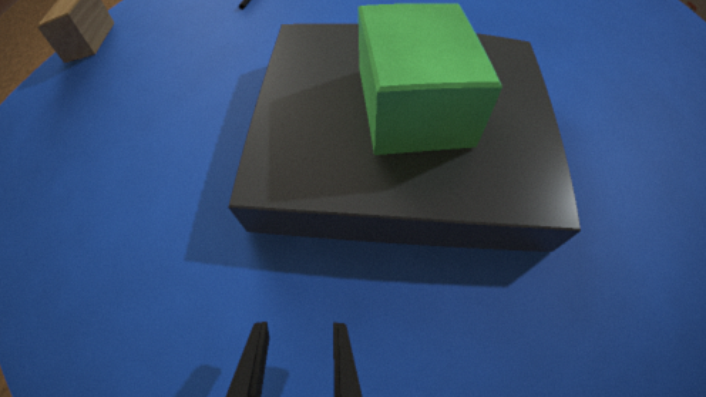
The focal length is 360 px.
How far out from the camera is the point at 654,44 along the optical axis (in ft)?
0.783

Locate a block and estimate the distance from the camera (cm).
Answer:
(423, 77), 11.5 cm

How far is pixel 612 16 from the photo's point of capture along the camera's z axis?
0.253m

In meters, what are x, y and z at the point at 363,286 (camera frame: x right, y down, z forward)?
(0.005, 0.038, 0.153)

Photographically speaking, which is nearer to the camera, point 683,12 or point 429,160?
point 429,160

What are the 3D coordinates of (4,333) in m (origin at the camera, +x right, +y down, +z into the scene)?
(-0.213, 0.082, 0.136)

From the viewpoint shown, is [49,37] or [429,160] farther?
[49,37]

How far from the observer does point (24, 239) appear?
165 mm

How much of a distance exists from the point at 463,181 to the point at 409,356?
0.247 feet

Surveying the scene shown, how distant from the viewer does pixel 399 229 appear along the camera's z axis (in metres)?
0.146

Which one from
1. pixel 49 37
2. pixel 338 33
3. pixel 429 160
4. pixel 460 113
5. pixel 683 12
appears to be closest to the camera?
pixel 460 113

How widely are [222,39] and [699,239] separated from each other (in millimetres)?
353

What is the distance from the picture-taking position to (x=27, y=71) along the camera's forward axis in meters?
1.580

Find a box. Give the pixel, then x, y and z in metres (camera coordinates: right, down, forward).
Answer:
(400, 194), at (0.019, -0.002, 0.140)

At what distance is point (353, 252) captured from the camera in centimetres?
16.0

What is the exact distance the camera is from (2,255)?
159 mm

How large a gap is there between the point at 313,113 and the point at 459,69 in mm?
70

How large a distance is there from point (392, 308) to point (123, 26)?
0.323 meters

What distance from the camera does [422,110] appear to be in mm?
124
